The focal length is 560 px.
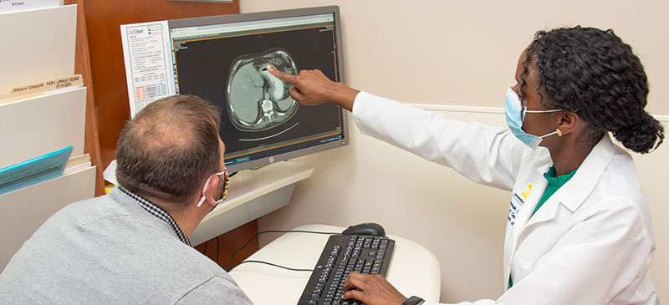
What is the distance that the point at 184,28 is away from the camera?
147 centimetres

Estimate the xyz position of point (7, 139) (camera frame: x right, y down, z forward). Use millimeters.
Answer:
(-655, -25, 1122)

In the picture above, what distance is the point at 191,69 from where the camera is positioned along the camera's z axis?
1.50 m

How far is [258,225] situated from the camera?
2266 millimetres

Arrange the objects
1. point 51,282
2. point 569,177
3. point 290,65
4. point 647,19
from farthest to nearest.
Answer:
point 290,65 → point 647,19 → point 569,177 → point 51,282

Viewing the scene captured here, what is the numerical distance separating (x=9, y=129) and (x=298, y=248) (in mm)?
813

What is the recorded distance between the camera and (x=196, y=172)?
977 millimetres

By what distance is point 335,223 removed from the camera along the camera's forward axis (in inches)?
81.4

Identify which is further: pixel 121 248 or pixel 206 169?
pixel 206 169

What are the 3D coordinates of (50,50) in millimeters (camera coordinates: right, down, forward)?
(-609, -219, 1202)

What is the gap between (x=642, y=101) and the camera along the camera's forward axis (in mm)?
1081

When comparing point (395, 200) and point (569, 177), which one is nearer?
point (569, 177)

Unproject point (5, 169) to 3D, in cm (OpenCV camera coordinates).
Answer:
(-63, 3, 107)

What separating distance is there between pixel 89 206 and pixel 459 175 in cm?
116

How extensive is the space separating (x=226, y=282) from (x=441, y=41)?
3.71 ft

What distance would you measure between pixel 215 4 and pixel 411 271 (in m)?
1.12

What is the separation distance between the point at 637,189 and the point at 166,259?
898mm

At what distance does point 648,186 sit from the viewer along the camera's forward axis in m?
1.50

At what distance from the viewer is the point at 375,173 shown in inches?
76.0

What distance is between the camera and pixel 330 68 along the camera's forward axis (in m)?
1.80

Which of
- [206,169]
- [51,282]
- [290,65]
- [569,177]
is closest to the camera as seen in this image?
[51,282]

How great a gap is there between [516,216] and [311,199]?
955mm
